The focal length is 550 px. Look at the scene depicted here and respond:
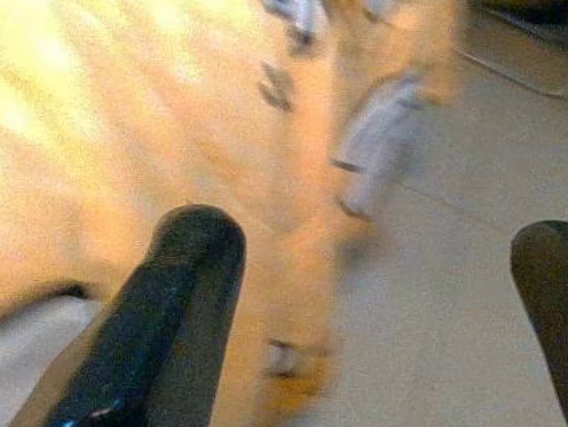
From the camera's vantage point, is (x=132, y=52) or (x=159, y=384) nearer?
(x=159, y=384)

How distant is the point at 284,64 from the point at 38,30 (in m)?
0.122

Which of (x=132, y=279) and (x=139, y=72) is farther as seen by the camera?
(x=139, y=72)

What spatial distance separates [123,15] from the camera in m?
0.220

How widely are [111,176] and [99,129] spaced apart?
1.7cm

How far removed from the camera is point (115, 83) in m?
0.210

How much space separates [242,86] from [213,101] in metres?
0.021

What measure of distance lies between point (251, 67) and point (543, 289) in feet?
0.658

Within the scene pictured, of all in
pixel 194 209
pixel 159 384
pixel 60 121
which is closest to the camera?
pixel 159 384

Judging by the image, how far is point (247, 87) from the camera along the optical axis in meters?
0.261

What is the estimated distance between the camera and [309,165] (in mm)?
320

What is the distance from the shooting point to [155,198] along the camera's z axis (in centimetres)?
21.9

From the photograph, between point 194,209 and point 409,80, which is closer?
point 194,209

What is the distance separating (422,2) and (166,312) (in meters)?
0.492

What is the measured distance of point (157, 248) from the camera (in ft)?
0.290

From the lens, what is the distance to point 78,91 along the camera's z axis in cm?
19.9

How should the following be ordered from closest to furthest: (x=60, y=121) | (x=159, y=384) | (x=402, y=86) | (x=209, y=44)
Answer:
(x=159, y=384) → (x=60, y=121) → (x=209, y=44) → (x=402, y=86)

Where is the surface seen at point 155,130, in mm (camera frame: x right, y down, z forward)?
(-50, -33, 220)

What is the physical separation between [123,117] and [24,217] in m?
0.053

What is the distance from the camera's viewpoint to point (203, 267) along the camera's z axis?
8.3cm

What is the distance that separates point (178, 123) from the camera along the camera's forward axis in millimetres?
229

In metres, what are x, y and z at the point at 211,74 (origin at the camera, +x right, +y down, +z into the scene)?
(-0.032, -0.062, 0.244)

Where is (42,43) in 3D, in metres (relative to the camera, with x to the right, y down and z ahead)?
(-0.084, -0.059, 0.197)
